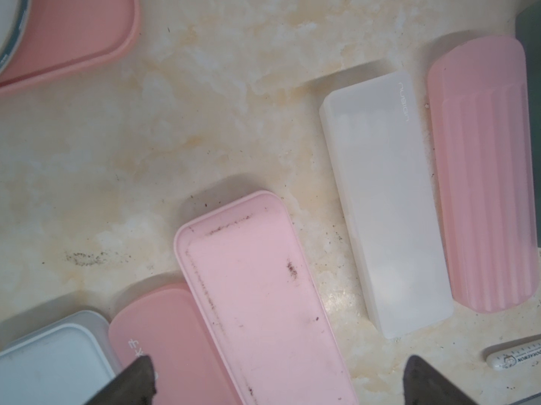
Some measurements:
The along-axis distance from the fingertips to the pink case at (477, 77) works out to 171mm.
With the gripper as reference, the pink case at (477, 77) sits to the right.
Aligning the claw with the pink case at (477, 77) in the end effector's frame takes 169mm to the right and 92mm up.
